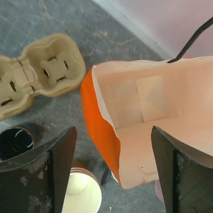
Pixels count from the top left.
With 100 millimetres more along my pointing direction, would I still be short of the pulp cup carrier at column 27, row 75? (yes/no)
yes
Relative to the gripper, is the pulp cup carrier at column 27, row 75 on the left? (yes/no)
yes
